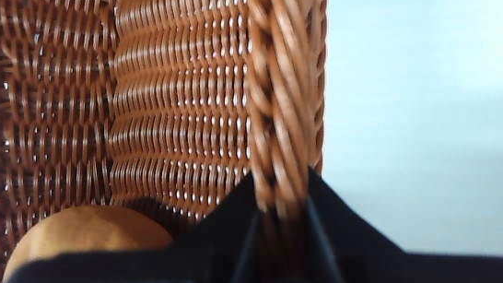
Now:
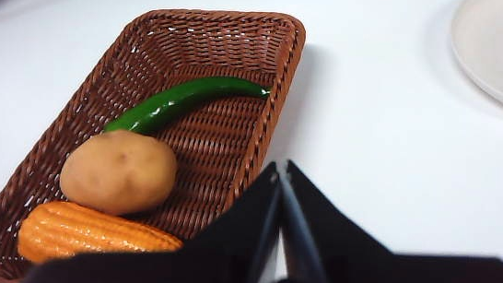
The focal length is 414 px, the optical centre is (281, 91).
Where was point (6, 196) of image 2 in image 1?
out of view
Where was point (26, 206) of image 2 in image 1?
out of view
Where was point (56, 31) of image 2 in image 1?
hidden
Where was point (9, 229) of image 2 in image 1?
out of view
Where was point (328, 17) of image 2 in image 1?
out of view
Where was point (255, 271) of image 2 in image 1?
on the gripper
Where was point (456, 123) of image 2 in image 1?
out of view
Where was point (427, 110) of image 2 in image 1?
out of view
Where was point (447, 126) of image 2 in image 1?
out of view
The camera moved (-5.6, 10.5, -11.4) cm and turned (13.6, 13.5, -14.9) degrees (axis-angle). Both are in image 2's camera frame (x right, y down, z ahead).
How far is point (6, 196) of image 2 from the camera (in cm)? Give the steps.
Match in image 1: out of view, so can't triangulate
Estimated depth: about 32.3 cm
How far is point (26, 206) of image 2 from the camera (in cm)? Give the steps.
Match in image 1: out of view, so can't triangulate
Estimated depth: about 33.4 cm
